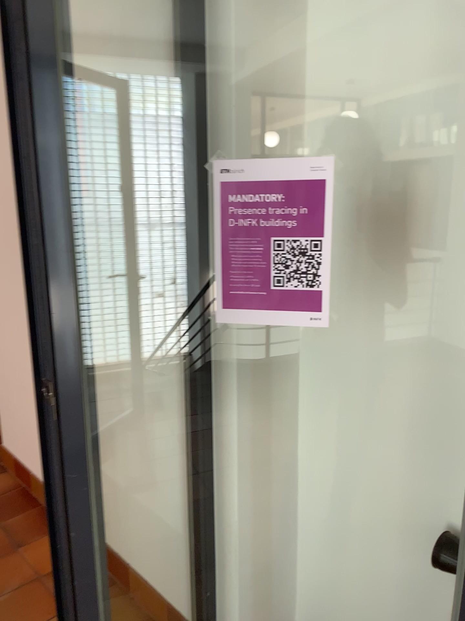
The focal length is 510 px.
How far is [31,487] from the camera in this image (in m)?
2.77

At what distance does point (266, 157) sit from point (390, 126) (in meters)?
0.32

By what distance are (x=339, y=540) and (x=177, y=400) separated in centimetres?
67

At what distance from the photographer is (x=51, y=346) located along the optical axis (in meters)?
1.06

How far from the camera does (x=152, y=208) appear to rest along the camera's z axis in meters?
1.60

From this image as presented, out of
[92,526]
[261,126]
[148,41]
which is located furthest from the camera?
[148,41]

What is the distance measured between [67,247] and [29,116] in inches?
10.1

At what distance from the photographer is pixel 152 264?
165 centimetres

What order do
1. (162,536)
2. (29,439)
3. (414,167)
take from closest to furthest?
(414,167)
(162,536)
(29,439)

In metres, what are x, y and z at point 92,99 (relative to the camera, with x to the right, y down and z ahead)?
(-0.48, -0.70, 1.77)

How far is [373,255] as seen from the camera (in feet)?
4.50

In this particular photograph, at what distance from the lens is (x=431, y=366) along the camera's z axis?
4.26ft

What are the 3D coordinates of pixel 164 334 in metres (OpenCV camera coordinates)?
(-0.21, 0.10, 1.65)

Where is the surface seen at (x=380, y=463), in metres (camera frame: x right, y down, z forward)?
(0.42, 0.45, 1.45)

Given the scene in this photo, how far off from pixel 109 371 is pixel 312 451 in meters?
0.83

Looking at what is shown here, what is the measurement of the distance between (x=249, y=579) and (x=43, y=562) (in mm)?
1109

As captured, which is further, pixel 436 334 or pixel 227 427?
pixel 227 427

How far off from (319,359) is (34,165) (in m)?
0.97

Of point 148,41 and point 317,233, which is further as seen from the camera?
point 148,41

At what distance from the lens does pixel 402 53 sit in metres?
1.23

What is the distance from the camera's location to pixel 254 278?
94 centimetres

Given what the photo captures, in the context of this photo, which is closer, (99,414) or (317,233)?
(317,233)

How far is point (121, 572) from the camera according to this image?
84.8 inches
